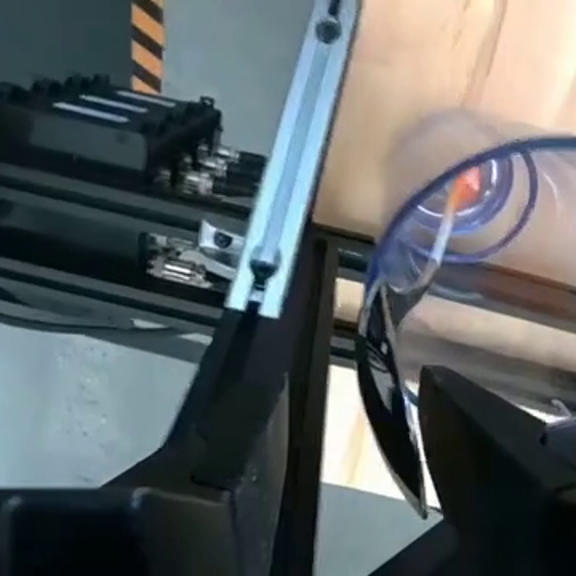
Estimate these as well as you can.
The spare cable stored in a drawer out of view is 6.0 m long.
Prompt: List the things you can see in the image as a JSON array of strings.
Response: ["black gripper parts", "clear container with a bluish rim", "silver metal rail", "black box with connectors", "orange and black striped strip", "light wooden surface", "grey floor"]

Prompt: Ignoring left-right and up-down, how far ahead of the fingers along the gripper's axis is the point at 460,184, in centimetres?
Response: 17.0

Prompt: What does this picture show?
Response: It shows a close-up view from a robot or hand-held gripper next to a clear container with a bluish rim, with a light wooden surface and black equipment around it.

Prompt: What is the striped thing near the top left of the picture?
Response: It is a strip with orange and black diagonal stripes, like hazard marking.

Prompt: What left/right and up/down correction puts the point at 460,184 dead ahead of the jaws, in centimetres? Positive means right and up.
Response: 6.5, 1.4

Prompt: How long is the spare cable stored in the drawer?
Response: The spare cable is 6.0 m long.

